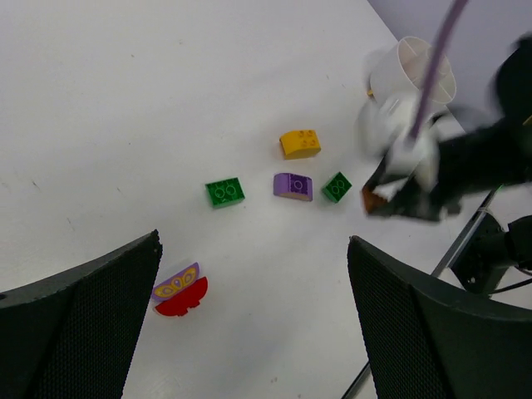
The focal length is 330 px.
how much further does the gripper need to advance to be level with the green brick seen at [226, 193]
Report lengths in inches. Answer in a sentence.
To be level with the green brick seen at [226, 193], the gripper must still advance 7.9 in.
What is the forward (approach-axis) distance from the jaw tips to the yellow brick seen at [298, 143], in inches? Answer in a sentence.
In the gripper's forward direction, the gap from the tips to the yellow brick seen at [298, 143] measures 11.7 in.
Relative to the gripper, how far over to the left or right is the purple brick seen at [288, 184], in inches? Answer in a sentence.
Seen from the wrist camera, the purple brick seen at [288, 184] is offset from the fingertips by 1.5 in to the right.
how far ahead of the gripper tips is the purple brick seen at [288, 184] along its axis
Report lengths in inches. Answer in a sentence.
Looking down the gripper's axis, the fingertips are behind the purple brick seen at [288, 184] by 9.4 in.
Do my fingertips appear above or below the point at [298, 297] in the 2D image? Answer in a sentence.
The fingertips appear above the point at [298, 297] in the 2D image.
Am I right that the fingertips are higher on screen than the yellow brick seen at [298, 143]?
No.
